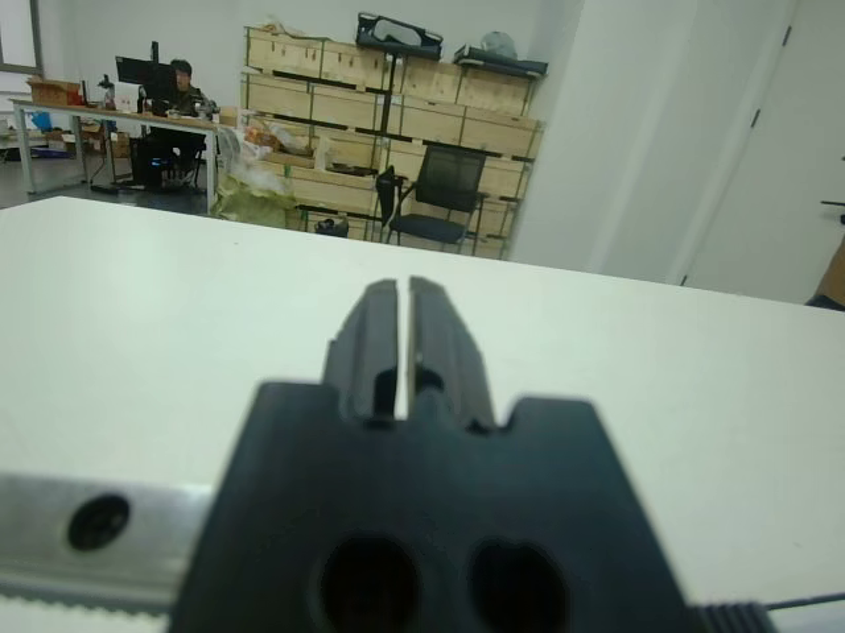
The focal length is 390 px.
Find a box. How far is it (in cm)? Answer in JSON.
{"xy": [48, 92], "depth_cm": 259.9}
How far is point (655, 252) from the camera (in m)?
2.19
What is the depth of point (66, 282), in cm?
33.3
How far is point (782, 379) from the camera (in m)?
0.37
